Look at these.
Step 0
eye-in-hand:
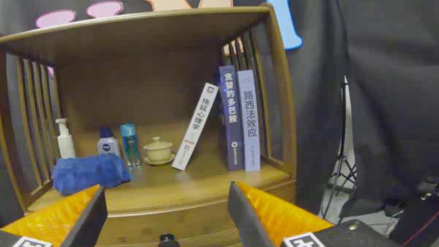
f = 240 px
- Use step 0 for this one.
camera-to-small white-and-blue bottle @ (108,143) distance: 0.63 meters
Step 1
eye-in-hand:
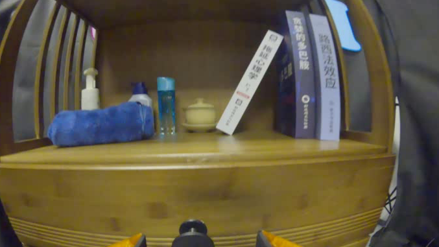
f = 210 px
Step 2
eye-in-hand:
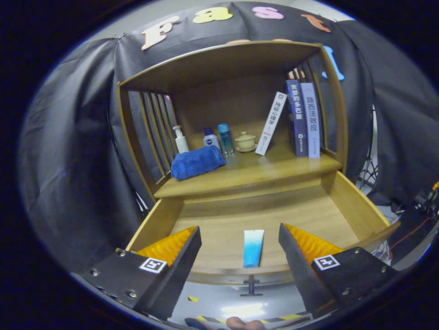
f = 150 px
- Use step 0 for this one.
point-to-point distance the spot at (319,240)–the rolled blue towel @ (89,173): 0.49 meters
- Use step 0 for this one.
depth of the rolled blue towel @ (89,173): 0.45 meters
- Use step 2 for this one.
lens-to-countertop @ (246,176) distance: 0.38 meters
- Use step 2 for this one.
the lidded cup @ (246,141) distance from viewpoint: 0.55 meters
